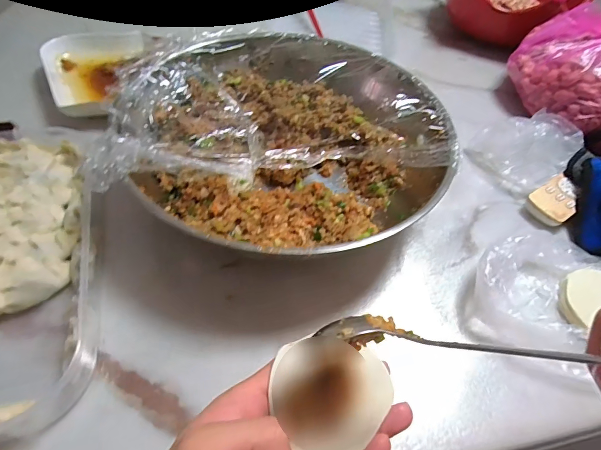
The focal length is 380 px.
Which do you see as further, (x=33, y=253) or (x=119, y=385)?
(x=33, y=253)

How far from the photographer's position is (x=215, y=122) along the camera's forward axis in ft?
1.397

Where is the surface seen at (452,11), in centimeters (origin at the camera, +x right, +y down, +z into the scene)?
(28.4, -39.9, 70.5)

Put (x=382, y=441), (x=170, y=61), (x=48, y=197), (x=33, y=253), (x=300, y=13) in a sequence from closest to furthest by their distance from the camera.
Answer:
(x=382, y=441) < (x=33, y=253) < (x=48, y=197) < (x=170, y=61) < (x=300, y=13)

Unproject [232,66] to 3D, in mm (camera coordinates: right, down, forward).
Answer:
(-86, -201, 480)

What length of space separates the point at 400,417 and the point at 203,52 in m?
0.435

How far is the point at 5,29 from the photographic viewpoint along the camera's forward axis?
63.8 cm

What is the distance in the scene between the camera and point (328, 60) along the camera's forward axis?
48.6cm

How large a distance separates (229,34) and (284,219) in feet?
0.820

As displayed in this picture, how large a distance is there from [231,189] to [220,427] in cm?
26.3

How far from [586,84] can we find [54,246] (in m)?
0.633

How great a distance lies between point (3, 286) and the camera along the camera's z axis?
31.5 cm

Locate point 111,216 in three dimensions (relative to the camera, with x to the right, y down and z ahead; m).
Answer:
(-0.199, -0.009, 0.399)

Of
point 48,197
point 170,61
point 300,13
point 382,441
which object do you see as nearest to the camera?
point 382,441

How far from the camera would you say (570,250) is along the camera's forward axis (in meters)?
0.390

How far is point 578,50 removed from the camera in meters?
0.501

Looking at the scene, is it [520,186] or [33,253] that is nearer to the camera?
[33,253]

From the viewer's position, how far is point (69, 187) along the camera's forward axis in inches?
15.51

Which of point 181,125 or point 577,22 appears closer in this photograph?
point 181,125

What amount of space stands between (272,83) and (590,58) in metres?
0.408

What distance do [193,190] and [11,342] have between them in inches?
7.77

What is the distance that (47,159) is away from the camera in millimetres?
406

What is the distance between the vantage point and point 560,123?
470 millimetres
